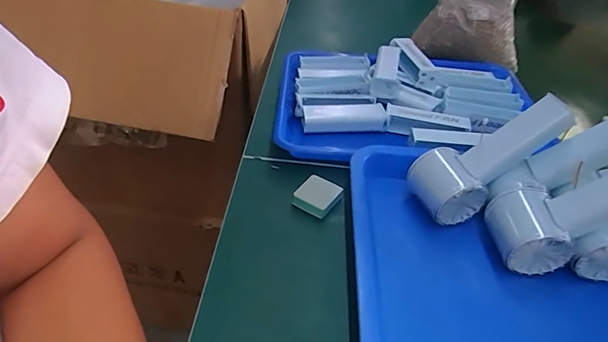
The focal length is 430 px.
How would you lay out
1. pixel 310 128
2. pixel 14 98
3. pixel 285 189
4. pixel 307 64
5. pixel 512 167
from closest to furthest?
pixel 14 98, pixel 512 167, pixel 285 189, pixel 310 128, pixel 307 64

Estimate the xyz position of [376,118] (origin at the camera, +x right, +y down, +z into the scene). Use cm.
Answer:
(8.9, -6.5, 53.5)

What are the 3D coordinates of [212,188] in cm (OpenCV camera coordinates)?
(-16.5, 3.1, 76.6)

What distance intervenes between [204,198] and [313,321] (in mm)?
492

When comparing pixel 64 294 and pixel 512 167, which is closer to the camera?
pixel 64 294

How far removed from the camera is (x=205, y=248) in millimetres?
856

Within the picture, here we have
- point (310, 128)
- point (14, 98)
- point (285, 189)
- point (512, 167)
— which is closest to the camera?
point (14, 98)

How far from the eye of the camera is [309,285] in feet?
1.22

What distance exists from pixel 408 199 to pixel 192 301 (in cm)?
69.0

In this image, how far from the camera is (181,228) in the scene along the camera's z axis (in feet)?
2.77

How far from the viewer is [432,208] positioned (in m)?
0.44

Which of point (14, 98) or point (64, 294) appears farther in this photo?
point (64, 294)

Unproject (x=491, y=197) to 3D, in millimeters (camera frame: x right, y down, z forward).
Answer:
(175, 24, 410)

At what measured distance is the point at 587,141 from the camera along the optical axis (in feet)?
1.31

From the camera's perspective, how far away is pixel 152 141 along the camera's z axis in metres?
0.57

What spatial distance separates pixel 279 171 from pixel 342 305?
184 mm

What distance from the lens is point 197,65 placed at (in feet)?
1.86

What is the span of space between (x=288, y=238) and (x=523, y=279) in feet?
0.70

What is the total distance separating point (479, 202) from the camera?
41.4 centimetres

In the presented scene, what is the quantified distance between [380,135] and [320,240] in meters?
0.19

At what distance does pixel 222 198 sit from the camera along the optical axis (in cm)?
77.0

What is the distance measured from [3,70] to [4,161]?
5.1cm

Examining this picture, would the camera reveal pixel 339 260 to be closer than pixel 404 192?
Yes
